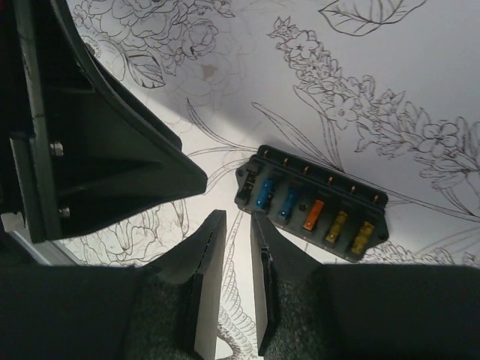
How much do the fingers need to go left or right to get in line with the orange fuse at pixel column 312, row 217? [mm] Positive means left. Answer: -49
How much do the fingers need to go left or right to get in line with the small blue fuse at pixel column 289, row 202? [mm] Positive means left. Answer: -36
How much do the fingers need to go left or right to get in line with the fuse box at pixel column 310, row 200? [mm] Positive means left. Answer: -49
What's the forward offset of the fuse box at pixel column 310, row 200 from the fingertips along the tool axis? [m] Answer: 0.029
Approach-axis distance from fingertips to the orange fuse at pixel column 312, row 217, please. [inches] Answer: 0.7
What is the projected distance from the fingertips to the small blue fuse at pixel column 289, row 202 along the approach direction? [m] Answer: 0.030
